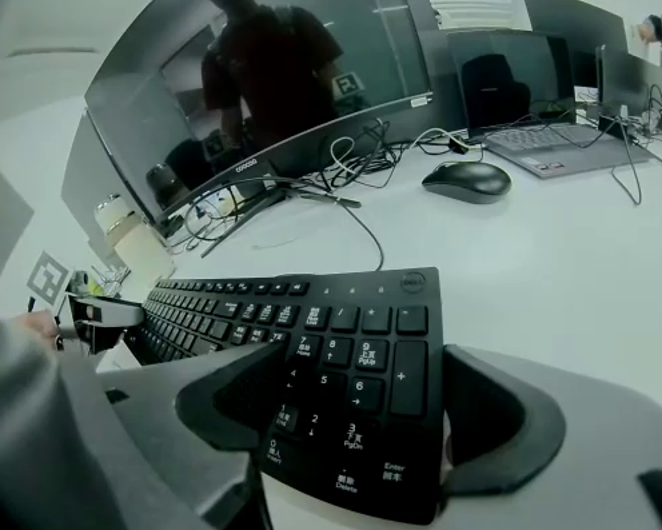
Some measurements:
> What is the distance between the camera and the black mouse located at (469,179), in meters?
Estimated at 0.172 meters.
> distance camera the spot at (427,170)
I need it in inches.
That's 11.1 inches.
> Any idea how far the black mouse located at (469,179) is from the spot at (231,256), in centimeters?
About 35.8 centimeters apart.
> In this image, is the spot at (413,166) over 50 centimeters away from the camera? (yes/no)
No.
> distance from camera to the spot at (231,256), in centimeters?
The spot at (231,256) sits about 32.9 centimeters away.
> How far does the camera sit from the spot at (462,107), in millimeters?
I'd say 324 millimeters.
